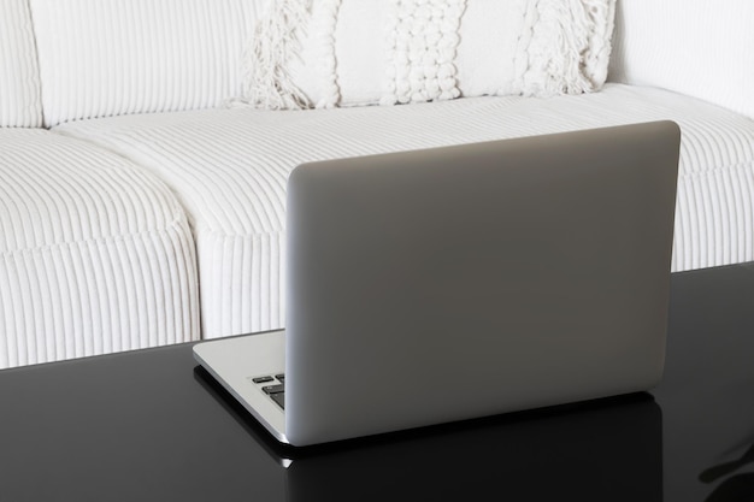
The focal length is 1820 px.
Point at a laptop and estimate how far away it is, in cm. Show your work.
Pixel: (465, 284)
Endpoints: (208, 371), (675, 205)
Size in the image = sqrt((675 - 208)^2 + (371 - 205)^2) = 496 px
True size: about 37.5 cm
Distance = focal length * true size / size in the image = 1820 * 37.5 / 496 = 137.6 cm
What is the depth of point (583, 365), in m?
1.440
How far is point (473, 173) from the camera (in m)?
1.344
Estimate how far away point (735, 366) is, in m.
1.553
